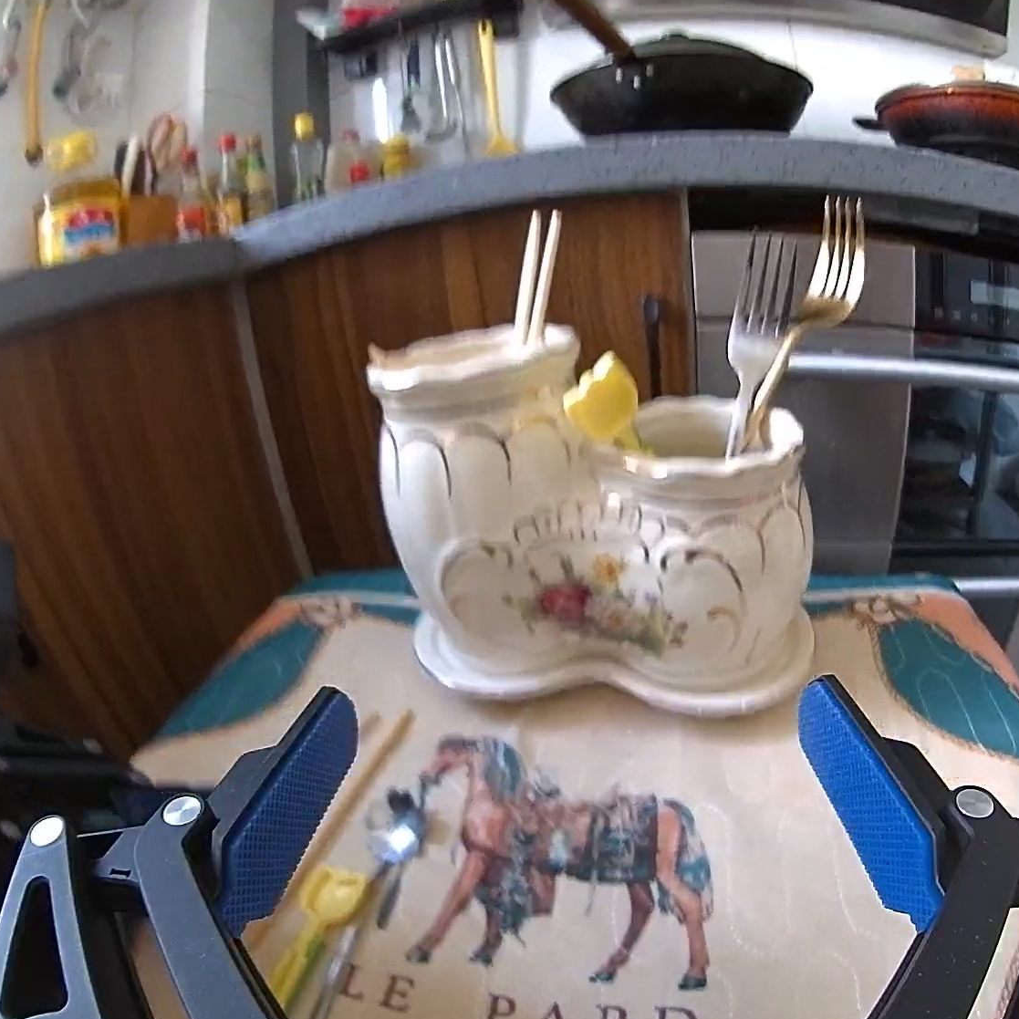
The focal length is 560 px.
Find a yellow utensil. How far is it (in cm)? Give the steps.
Position in the image: (603, 401)
Edges: (563, 411), (637, 400)
Size in pixels = √((637 - 563)² + (411 - 400)²) = 75 px
Physical size ≈ 2.4 cm
Distance from the camera = focal length × physical size / size in pixels = 560 × 2.4 / 75 = 17.9 cm
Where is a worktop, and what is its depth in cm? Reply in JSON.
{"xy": [489, 178], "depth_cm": 39.1}
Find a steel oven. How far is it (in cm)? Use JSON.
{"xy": [990, 442], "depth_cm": 43.6}
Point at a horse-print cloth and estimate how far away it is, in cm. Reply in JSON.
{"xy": [763, 889], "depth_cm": 15.0}
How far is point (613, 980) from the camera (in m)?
0.129
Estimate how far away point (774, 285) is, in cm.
21.0
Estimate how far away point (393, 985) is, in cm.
12.6
